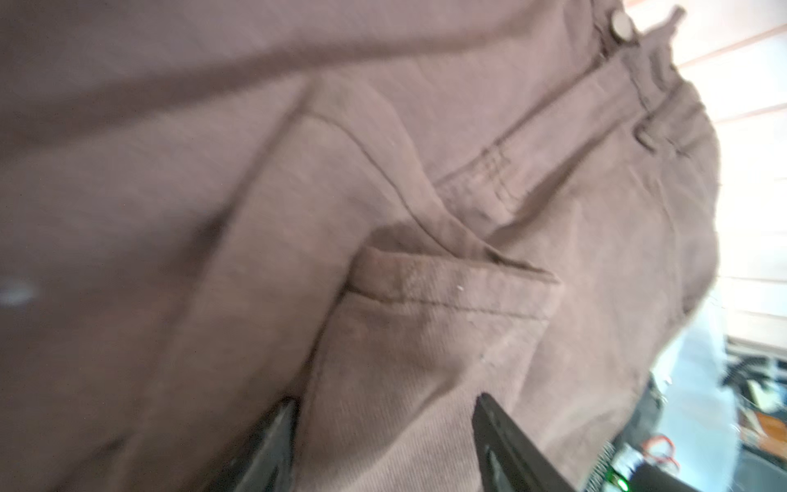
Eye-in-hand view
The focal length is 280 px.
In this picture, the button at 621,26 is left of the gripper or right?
Right.
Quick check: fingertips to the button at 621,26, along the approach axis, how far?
14.5 cm.
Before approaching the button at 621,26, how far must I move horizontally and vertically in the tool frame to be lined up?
14.7 cm to the right, 12.8 cm up.
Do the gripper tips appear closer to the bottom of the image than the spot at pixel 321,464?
No.
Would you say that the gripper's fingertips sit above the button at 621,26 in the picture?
No.
